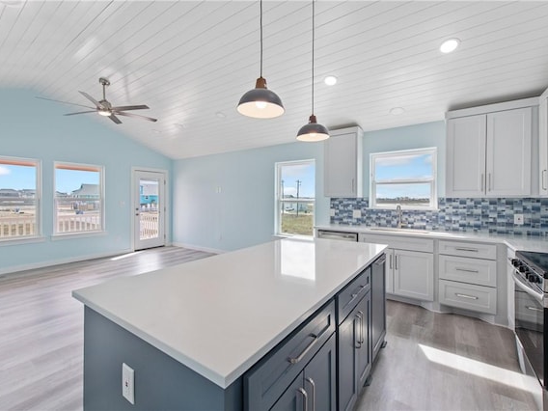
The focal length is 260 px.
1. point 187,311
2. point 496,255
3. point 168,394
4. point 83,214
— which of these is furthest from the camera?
point 83,214

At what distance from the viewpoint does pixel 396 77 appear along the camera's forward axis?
292cm

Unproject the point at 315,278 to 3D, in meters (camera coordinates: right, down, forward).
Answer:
(0.22, 0.39, 1.42)

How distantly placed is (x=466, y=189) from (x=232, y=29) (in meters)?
3.16

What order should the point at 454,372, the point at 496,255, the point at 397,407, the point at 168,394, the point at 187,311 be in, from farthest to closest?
1. the point at 496,255
2. the point at 454,372
3. the point at 397,407
4. the point at 187,311
5. the point at 168,394

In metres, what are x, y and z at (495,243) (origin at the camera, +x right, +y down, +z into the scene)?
(2.35, 0.40, 2.82)

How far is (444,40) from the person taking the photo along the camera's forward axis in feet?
7.64

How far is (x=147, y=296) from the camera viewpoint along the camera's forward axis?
1.15 meters

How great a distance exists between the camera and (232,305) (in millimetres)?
1065

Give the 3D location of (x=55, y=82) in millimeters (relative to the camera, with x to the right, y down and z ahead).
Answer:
(-3496, -1967, 4162)

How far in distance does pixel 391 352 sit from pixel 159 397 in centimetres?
215

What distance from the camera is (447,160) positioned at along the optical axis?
327 centimetres

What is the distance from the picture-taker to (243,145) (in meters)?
5.44

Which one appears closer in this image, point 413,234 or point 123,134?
point 413,234

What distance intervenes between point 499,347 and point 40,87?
283 inches

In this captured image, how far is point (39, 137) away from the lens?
4805mm

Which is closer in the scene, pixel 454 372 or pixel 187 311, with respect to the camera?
pixel 187 311

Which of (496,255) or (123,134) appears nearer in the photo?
(496,255)

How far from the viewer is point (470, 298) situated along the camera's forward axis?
2956 millimetres

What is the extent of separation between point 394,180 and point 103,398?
4013 millimetres

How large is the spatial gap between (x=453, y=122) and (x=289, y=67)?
210 centimetres

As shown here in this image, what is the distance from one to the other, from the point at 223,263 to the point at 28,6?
304 cm

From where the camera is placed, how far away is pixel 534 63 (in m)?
2.46
